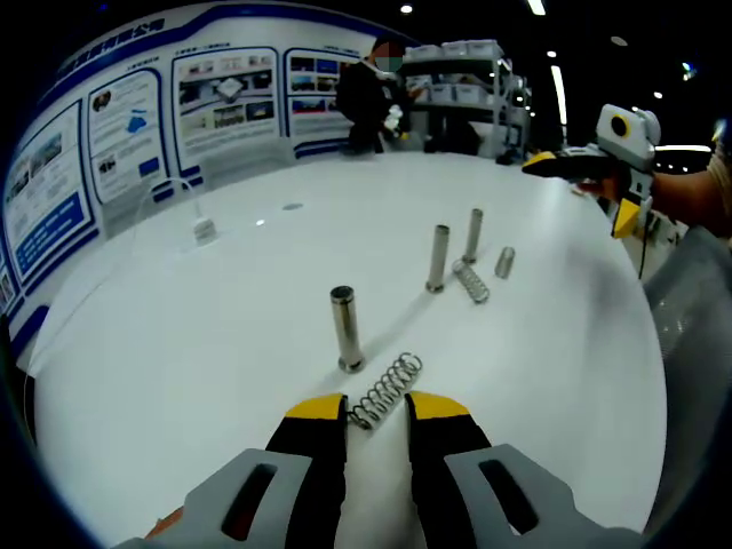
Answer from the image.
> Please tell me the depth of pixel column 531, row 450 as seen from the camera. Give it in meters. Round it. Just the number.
0.09
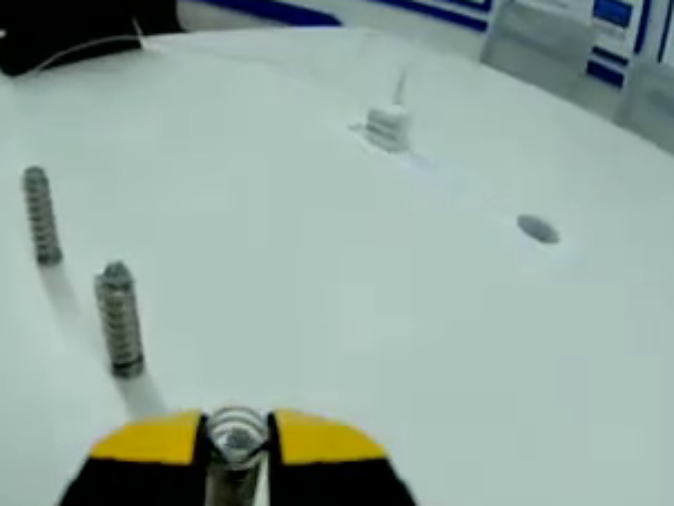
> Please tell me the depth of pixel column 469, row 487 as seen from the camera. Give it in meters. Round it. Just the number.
0.18
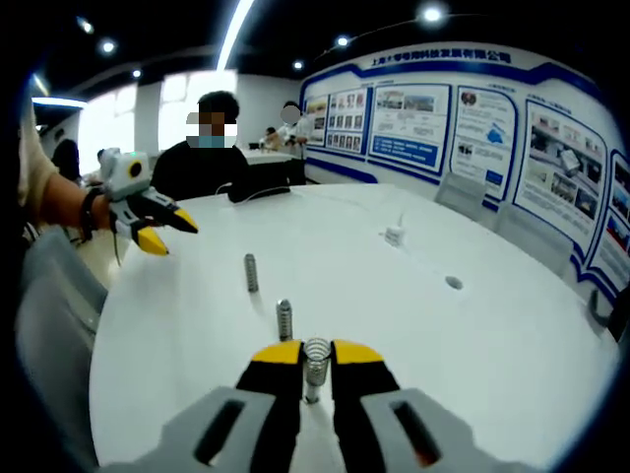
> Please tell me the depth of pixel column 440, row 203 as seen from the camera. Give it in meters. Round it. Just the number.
1.66
